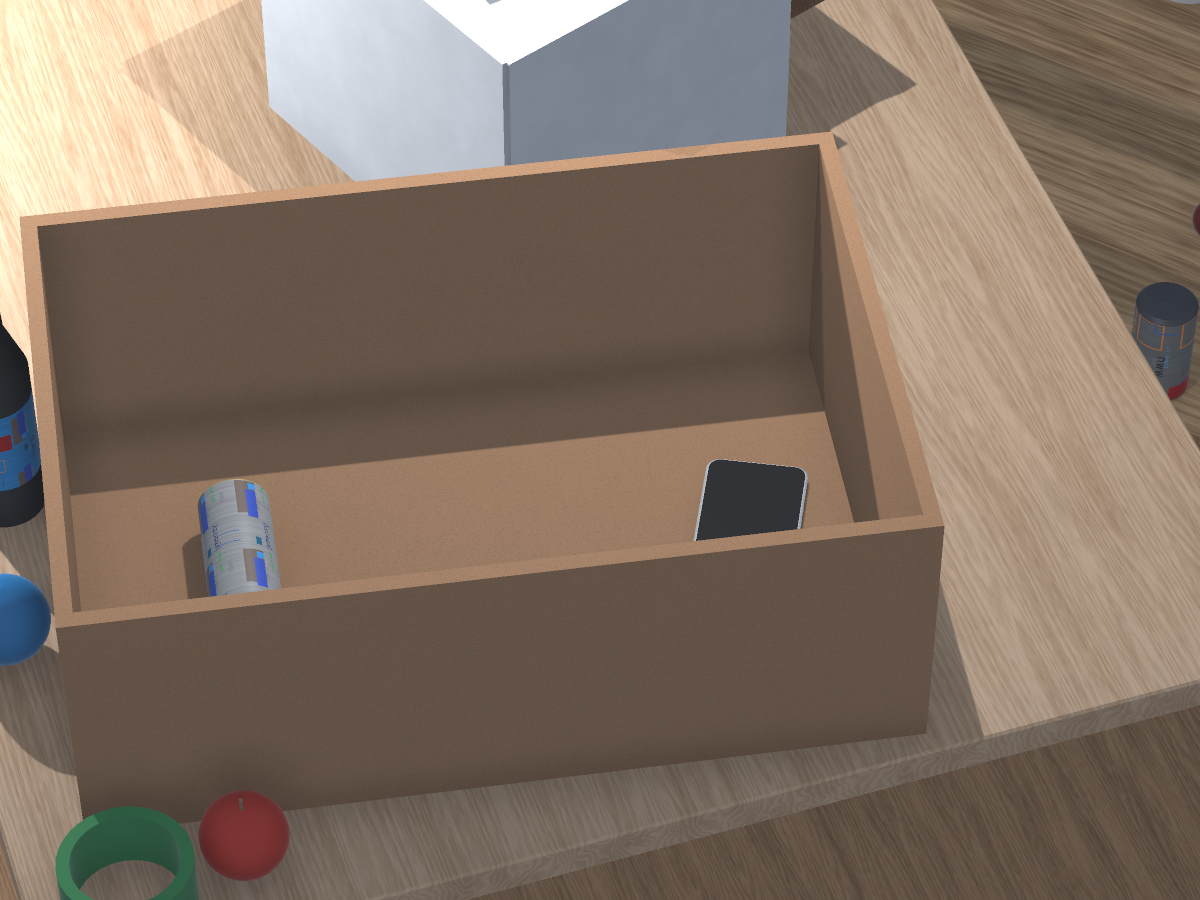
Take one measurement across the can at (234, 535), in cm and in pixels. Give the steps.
Physical size ~ 5.1 cm
Edges: (202, 540), (272, 531)
Size in pixels = sqrt((272 - 202)**2 + (540 - 531)**2) = 71 px
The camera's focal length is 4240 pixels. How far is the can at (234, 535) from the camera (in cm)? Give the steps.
Distance = focal length * physical size / size in pixels = 4240 * 5.1 / 71 = 304.6 cm
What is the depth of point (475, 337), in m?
3.22
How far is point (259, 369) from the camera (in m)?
3.21
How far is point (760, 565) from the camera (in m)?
2.87
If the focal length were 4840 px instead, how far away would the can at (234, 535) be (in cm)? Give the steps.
Distance = focal length * physical size / size in pixels = 4840 * 5.1 / 71 = 347.7 cm
